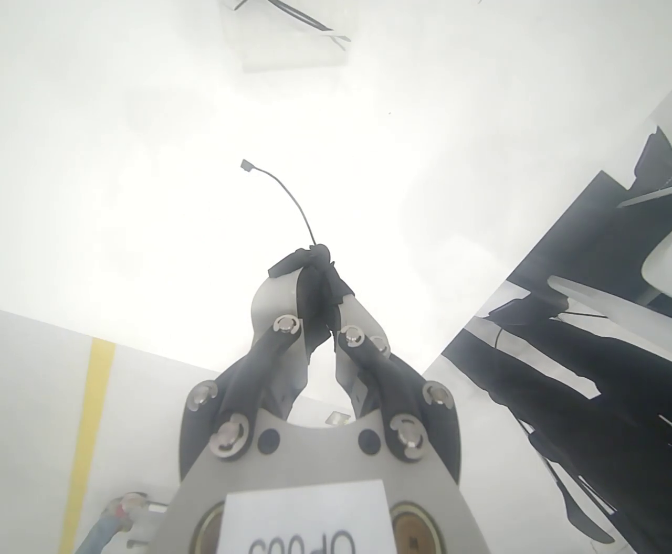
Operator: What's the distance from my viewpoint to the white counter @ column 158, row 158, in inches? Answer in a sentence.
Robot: The white counter @ column 158, row 158 sits 9.0 inches from the camera.
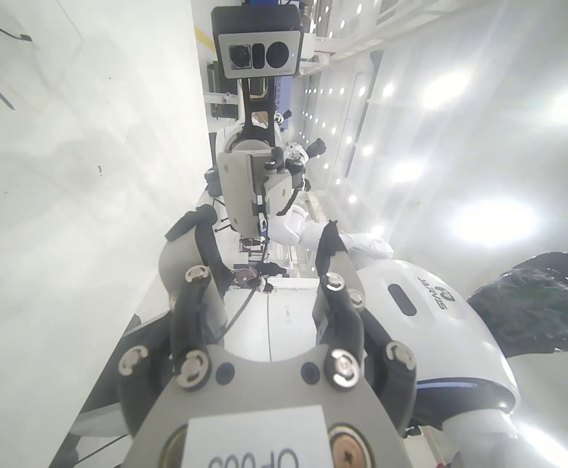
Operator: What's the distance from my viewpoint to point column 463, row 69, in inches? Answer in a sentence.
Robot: Point column 463, row 69 sits 132.8 inches from the camera.
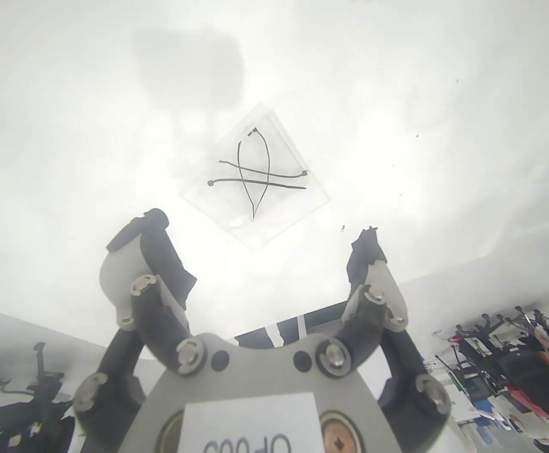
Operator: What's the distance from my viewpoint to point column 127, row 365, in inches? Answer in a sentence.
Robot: Point column 127, row 365 sits 2.9 inches from the camera.
